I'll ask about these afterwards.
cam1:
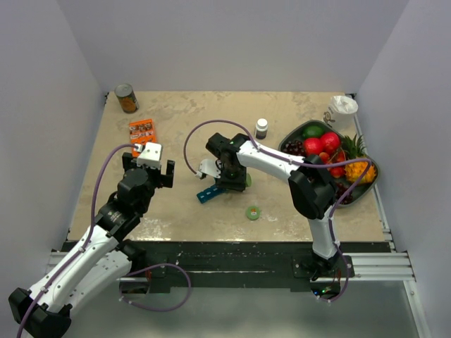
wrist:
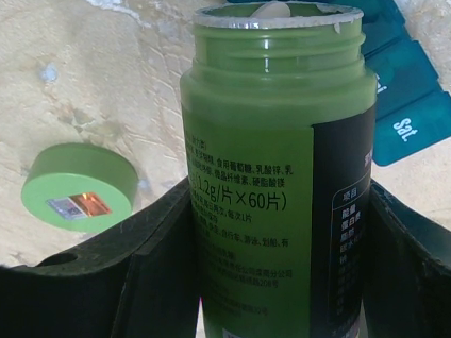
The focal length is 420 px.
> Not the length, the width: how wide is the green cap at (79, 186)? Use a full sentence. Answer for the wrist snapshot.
The estimated width of the green cap at (79, 186) is 4.7 cm.
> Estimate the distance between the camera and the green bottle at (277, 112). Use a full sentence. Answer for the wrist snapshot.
The green bottle at (277, 112) is at a depth of 8.3 cm.
